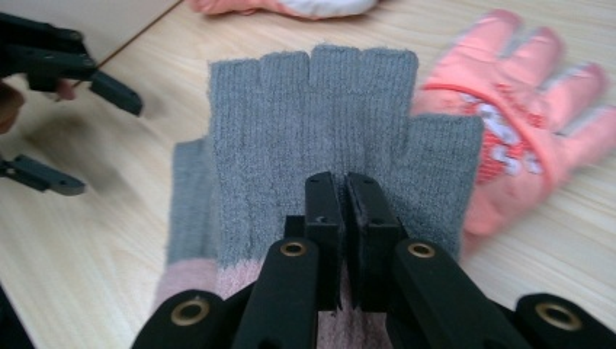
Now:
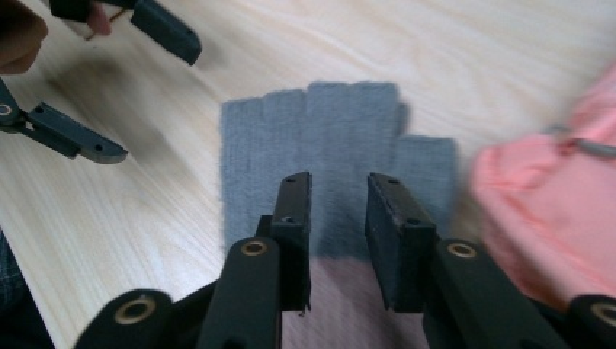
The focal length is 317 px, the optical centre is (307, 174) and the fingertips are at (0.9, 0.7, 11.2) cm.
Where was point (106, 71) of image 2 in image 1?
[73, 126]
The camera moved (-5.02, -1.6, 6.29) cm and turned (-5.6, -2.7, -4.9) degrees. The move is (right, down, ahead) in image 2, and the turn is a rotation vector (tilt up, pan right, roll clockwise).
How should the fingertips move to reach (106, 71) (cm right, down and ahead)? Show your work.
Match in image 1: (73, 126)
Lens distortion: small
Corrected for the turn = (73, 126) rotated by (5.6, 2.7, 4.9) degrees = (97, 77)
Shift in x = 97 − 106 = -9 px, too small to triangulate
Depth by eye ≈ 23.4 cm
Right of the camera ≈ -15.0 cm
Down from the camera ≈ -7.6 cm
Offset = (right, down, depth) − fingertips = (-15.0, -7.6, 23.4) − (0.9, 0.7, 11.2) = (-15.9, -8.3, 12.2) cm
Would closing now pinch that exact spot? no
